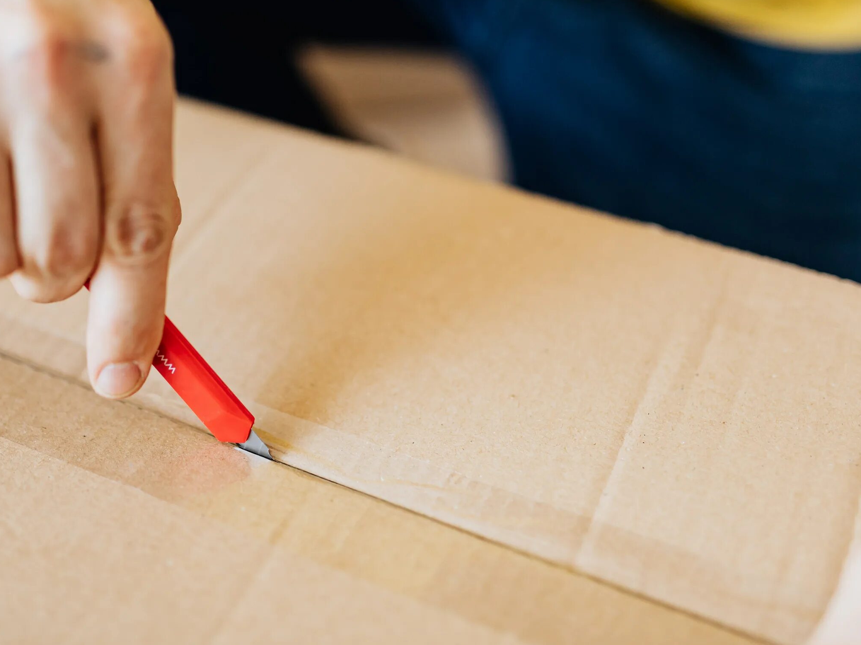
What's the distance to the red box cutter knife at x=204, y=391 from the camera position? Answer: Approx. 31.7 cm
